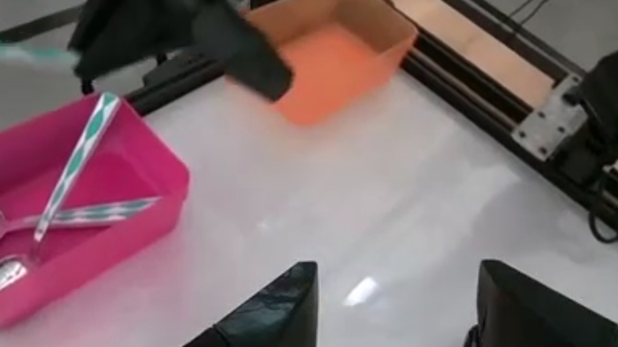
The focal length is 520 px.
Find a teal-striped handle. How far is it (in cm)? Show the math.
Position in the image: (106, 106)
Endpoints: (34, 251), (112, 94)
Size in the image = sqrt((112 - 34)**2 + (251 - 94)**2) = 175 px
True size ~ 14.3 cm
Depth = focal length * true size / size in the image = 520 * 14.3 / 175 = 42.5 cm
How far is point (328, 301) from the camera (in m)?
0.460
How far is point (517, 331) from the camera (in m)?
0.084
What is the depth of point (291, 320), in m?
0.078
